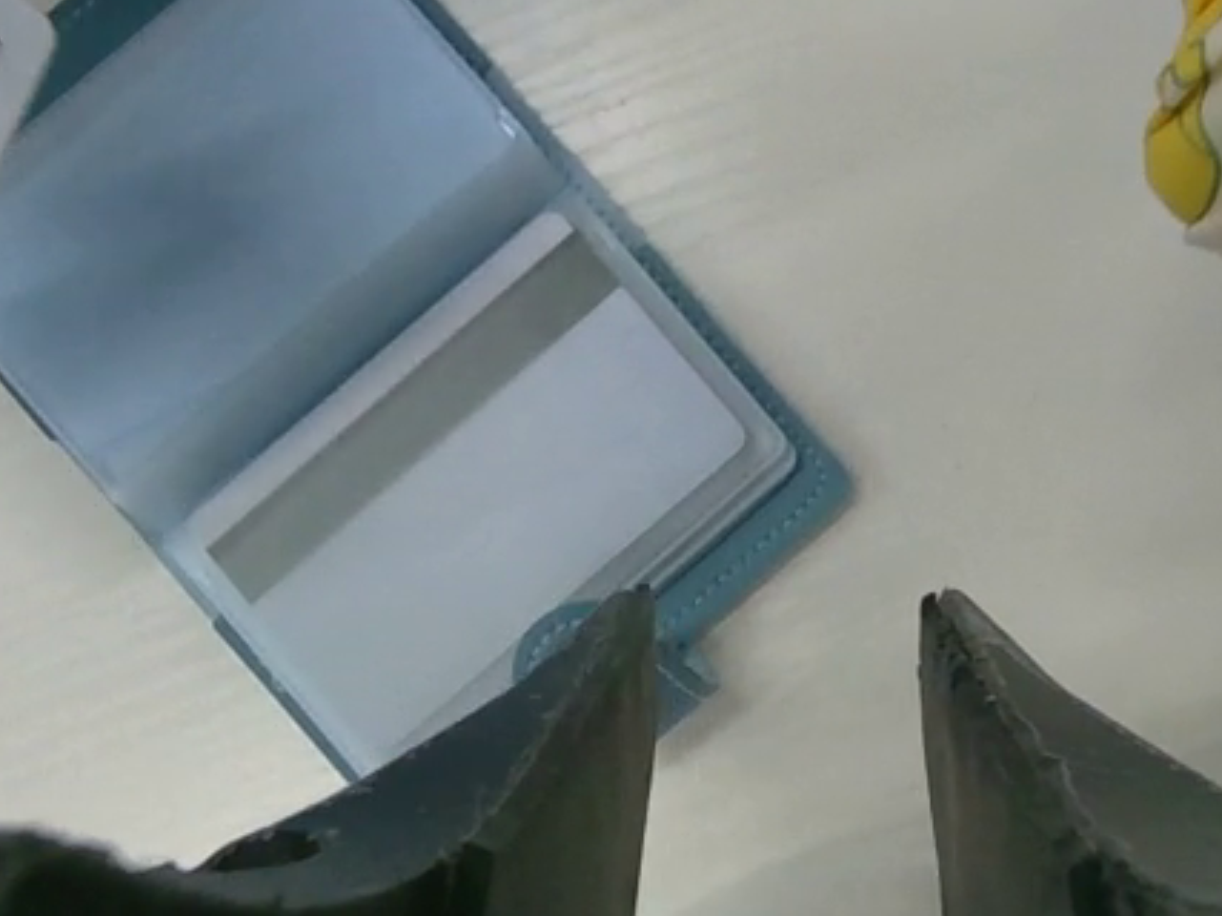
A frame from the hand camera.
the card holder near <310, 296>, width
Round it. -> About 10cm.
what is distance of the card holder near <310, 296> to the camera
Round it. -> About 21cm.
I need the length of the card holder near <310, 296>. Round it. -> About 17cm.
